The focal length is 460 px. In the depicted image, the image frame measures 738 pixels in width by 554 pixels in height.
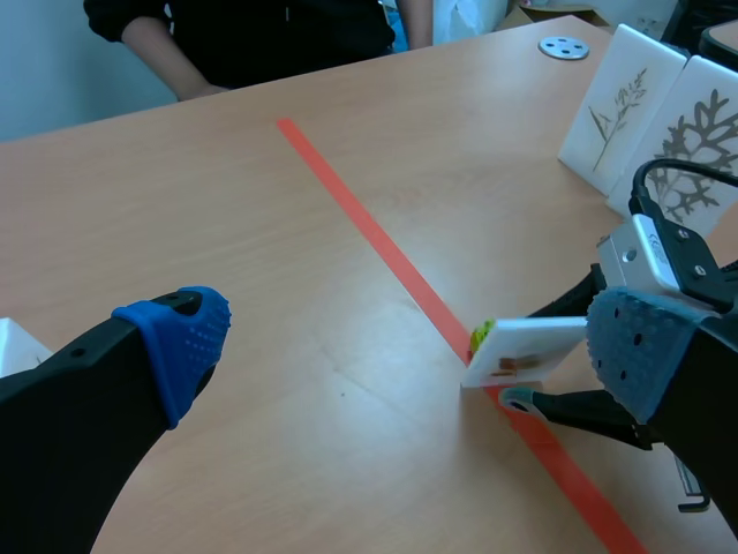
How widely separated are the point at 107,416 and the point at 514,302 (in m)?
0.346

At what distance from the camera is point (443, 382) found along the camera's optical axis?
1.090ft

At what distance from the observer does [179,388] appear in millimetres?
96

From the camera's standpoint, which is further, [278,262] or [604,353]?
[278,262]

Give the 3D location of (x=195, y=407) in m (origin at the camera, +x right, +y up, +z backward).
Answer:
(-0.123, -0.085, -0.314)

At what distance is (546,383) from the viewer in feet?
1.100

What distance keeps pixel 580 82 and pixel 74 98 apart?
2.927 feet

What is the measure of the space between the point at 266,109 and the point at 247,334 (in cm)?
32.7

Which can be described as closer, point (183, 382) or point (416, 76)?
point (183, 382)

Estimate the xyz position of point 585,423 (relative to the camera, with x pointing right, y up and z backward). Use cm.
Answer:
(11.6, -7.4, -24.5)

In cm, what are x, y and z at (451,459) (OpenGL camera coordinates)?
(5.2, -11.4, -29.7)

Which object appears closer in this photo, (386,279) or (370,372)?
(370,372)

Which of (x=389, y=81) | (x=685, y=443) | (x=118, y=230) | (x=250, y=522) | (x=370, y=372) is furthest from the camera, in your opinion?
(x=389, y=81)

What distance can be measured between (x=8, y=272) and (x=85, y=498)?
411 mm

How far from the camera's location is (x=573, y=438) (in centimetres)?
30.9

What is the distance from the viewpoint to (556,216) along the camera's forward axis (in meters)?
0.452

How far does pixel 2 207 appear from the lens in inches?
17.03

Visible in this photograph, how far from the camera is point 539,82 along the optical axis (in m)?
0.622

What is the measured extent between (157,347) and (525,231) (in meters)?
0.401

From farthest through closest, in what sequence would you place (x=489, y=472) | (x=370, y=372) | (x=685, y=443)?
(x=370, y=372) > (x=489, y=472) > (x=685, y=443)

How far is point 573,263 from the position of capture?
16.19 inches

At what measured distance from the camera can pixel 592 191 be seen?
1.572 feet

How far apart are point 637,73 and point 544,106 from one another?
18.7cm
